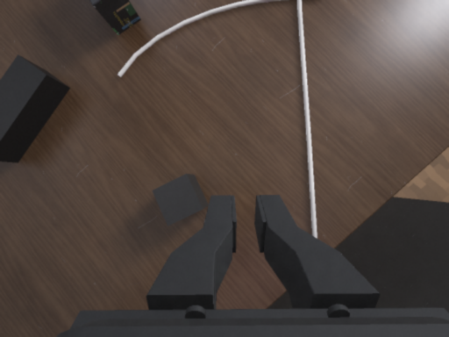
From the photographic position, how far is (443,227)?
59.3 centimetres

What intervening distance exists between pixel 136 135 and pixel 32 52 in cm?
18.4

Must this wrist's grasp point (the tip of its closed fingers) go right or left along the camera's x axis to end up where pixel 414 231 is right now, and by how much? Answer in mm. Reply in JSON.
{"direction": "right", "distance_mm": 521}

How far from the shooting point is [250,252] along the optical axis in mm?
277

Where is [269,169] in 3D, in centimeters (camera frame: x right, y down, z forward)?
(5.4, 0.2, 28.0)

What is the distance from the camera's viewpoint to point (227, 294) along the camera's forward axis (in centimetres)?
27.6

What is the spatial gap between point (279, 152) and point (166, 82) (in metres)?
0.17

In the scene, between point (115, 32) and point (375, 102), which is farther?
point (115, 32)

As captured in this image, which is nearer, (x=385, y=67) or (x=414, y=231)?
(x=385, y=67)

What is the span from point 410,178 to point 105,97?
379 mm

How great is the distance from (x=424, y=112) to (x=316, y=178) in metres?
0.14

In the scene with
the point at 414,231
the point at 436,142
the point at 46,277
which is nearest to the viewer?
the point at 436,142

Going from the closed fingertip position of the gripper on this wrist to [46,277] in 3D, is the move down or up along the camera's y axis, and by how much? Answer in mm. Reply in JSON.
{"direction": "down", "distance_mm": 116}

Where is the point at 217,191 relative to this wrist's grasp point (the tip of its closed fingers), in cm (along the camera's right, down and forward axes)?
(-1.9, 0.8, 16.9)

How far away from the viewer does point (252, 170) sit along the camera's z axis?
0.28 m

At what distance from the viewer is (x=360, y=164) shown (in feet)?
0.89

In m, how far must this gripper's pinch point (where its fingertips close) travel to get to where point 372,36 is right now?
0.29

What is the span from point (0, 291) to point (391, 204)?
1055 mm

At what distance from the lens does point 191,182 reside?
251 millimetres

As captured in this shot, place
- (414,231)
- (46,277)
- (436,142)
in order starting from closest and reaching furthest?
(436,142) < (46,277) < (414,231)

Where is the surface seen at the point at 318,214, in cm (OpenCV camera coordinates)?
(10.8, 5.3, 27.3)

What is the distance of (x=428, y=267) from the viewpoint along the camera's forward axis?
531 mm

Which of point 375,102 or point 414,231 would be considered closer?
point 375,102

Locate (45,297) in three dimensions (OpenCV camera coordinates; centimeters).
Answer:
(-22.4, 16.1, 29.4)

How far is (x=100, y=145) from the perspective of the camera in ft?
0.98

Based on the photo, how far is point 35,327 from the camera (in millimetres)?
293

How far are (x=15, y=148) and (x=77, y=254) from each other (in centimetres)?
15.1
